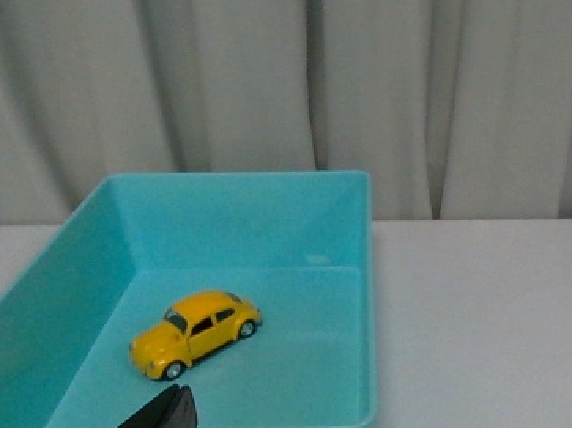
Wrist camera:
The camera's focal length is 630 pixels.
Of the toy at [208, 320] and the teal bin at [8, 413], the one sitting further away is the toy.
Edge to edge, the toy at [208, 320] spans 4.4 centimeters.
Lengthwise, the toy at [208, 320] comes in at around 9.2 centimeters.
